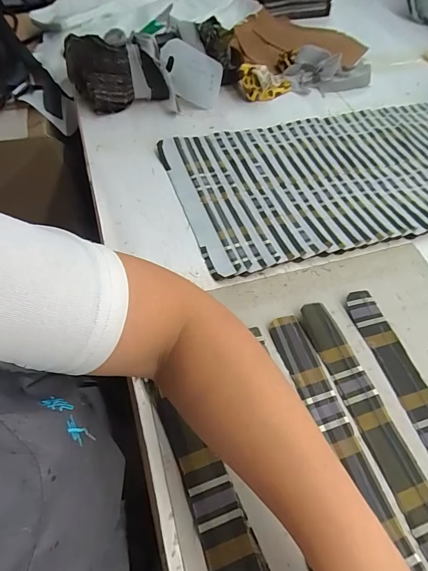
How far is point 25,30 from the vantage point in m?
0.74

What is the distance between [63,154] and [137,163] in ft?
0.61

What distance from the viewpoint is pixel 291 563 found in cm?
27.8

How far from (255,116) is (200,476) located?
51.3 cm

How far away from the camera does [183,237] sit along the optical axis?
45.6cm

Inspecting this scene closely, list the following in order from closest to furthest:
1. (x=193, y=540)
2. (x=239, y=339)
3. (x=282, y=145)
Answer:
(x=239, y=339), (x=193, y=540), (x=282, y=145)

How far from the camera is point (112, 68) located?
0.54m

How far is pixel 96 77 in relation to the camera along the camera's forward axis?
547mm

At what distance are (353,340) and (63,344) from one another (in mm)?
301

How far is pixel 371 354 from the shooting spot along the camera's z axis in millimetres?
374

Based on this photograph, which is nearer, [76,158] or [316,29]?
[76,158]

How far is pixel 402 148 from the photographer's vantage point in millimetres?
548

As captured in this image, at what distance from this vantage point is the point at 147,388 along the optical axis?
1.110 feet

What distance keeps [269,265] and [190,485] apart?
24.3cm

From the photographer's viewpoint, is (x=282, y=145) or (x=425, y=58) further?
(x=425, y=58)

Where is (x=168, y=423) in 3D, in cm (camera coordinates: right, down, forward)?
(-4.2, 12.6, 32.4)

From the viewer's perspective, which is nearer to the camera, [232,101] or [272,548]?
[272,548]

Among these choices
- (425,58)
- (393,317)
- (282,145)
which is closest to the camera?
(393,317)

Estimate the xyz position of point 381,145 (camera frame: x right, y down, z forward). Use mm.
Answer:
(258, -215, 548)

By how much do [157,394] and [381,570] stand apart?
0.21 meters

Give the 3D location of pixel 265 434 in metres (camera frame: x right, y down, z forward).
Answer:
(0.031, 0.090, 0.215)

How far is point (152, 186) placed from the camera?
0.49 m

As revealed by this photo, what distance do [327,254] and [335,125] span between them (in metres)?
0.25
